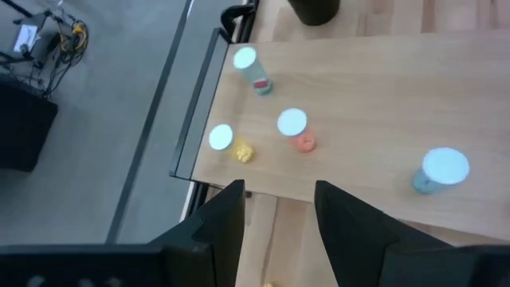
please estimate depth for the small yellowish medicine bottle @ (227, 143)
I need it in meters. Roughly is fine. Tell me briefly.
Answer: The estimated depth of the small yellowish medicine bottle @ (227, 143) from the camera is 0.24 m.
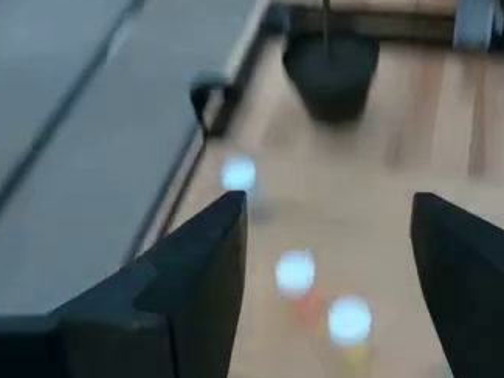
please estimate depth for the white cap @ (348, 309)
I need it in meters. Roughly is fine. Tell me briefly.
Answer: The estimated depth of the white cap @ (348, 309) from the camera is 0.31 m.
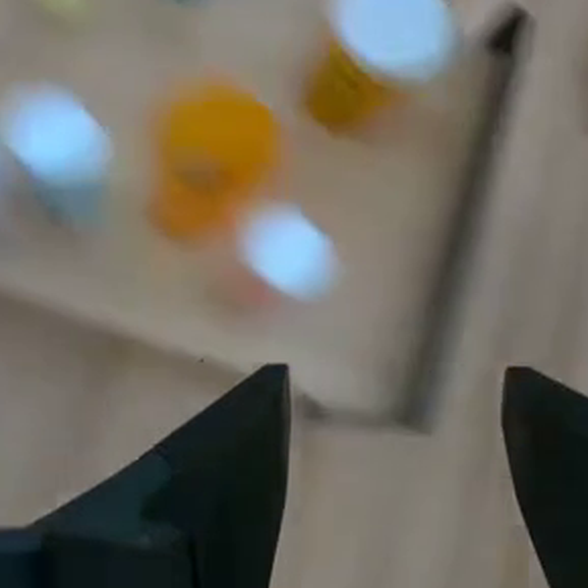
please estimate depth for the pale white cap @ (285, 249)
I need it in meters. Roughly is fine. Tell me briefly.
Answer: The estimated depth of the pale white cap @ (285, 249) from the camera is 0.22 m.
